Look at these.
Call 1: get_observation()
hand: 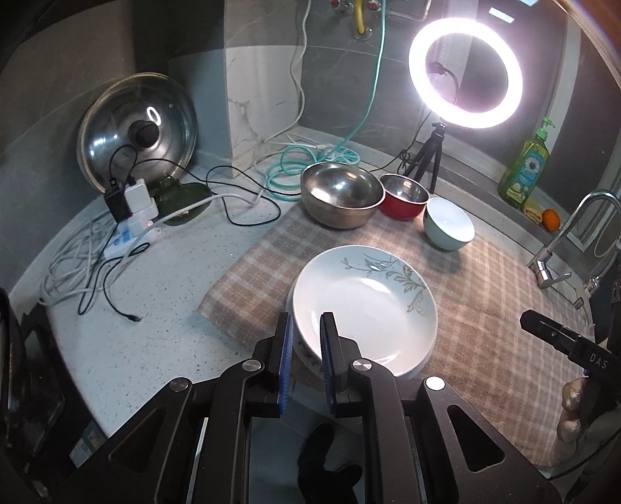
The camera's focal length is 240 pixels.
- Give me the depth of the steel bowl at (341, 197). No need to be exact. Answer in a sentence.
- The camera sees the steel bowl at (341, 197) at a depth of 42 centimetres.
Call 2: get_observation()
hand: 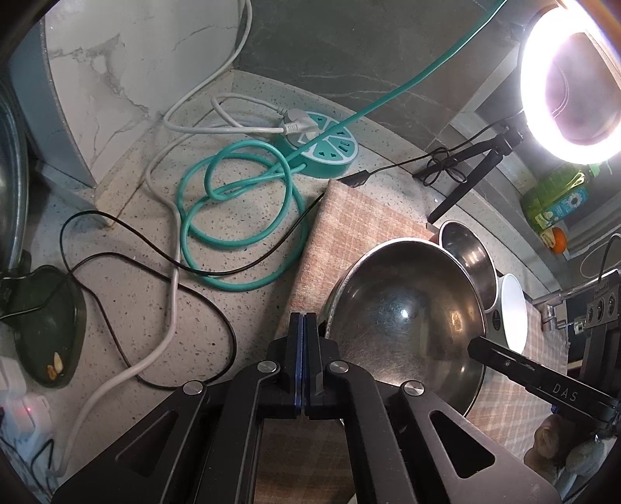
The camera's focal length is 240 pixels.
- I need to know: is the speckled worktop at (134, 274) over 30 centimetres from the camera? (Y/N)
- N.
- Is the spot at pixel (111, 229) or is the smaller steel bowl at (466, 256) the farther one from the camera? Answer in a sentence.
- Between the spot at pixel (111, 229) and the smaller steel bowl at (466, 256), the object deeper in the scene is the smaller steel bowl at (466, 256).
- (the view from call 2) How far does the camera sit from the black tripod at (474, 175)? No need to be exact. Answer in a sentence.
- From the lens, the black tripod at (474, 175) is about 27 centimetres away.
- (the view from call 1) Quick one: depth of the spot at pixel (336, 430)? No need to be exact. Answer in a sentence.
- Along the camera's viewing axis, the spot at pixel (336, 430) is 23 centimetres out.
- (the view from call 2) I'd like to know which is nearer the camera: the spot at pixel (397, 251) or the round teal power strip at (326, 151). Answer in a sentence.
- Of the spot at pixel (397, 251) and the round teal power strip at (326, 151), the one in front from the camera's view is the spot at pixel (397, 251).
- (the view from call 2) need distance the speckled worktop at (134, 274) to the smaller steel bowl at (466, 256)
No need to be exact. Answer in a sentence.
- The actual distance between the speckled worktop at (134, 274) and the smaller steel bowl at (466, 256) is close to 37 centimetres.
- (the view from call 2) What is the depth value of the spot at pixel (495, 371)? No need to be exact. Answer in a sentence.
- From the lens, the spot at pixel (495, 371) is about 24 centimetres away.
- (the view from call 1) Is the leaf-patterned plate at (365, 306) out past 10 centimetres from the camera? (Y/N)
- Y.
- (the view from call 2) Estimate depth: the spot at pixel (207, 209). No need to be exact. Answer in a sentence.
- The depth at the spot at pixel (207, 209) is 24 centimetres.
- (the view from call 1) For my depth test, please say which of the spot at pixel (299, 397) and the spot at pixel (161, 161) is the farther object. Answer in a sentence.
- Depth comparison of the spot at pixel (299, 397) and the spot at pixel (161, 161): the farther is the spot at pixel (161, 161).
